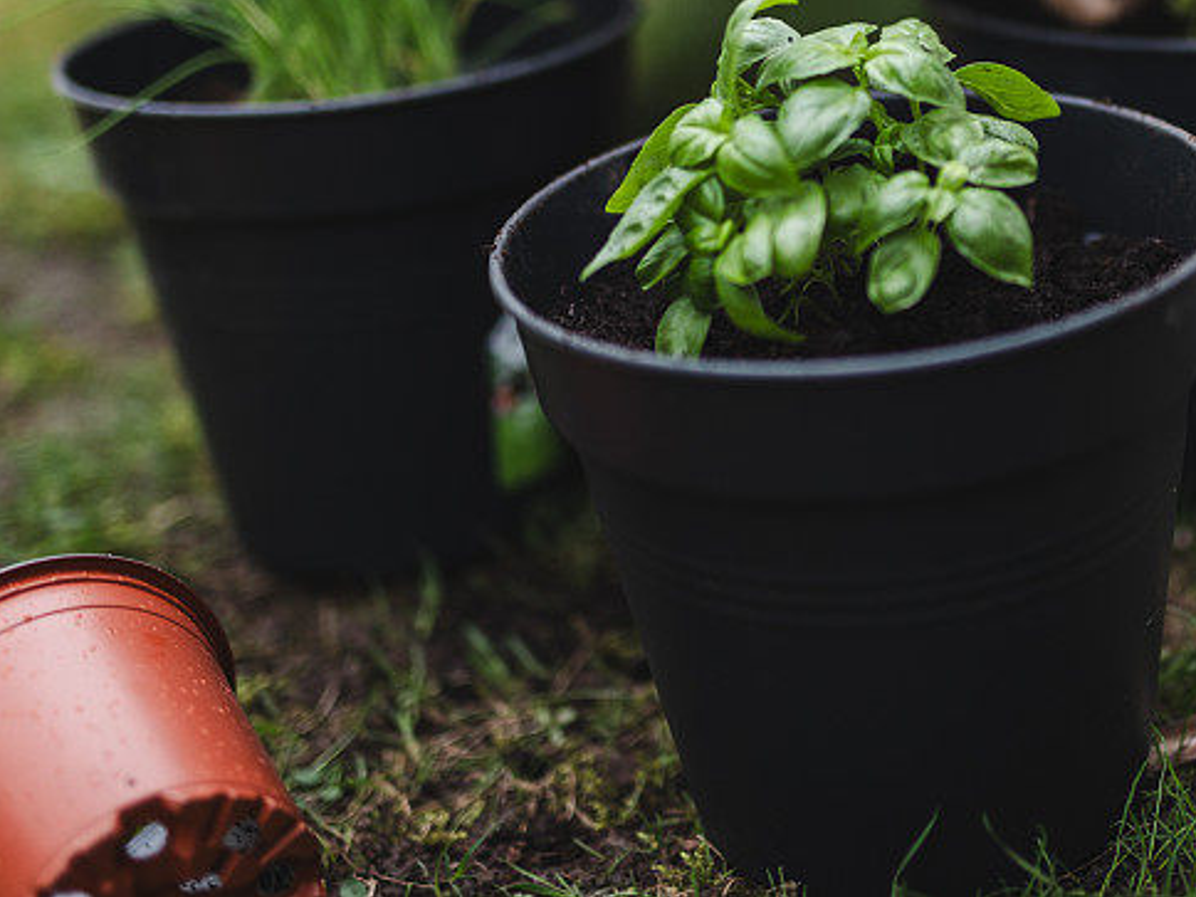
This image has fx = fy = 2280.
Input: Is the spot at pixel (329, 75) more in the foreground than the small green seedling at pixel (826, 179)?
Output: no
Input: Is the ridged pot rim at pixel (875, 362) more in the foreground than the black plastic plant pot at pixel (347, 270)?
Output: yes
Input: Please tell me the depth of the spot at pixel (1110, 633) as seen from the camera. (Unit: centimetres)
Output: roughly 57.3 centimetres
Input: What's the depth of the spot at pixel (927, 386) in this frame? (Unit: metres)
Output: roughly 0.511 metres
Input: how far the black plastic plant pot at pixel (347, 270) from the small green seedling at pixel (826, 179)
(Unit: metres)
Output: roughly 0.241 metres
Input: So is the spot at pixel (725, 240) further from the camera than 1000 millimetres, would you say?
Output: no
